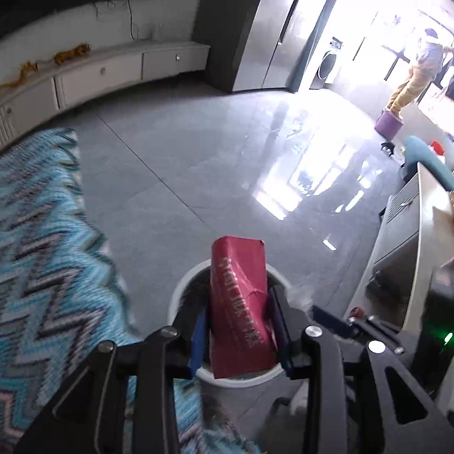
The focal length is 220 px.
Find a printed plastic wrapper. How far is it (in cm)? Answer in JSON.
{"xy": [242, 345], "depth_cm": 8.7}
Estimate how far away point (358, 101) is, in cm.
243.6
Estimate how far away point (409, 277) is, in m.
0.532
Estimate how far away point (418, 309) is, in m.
0.267
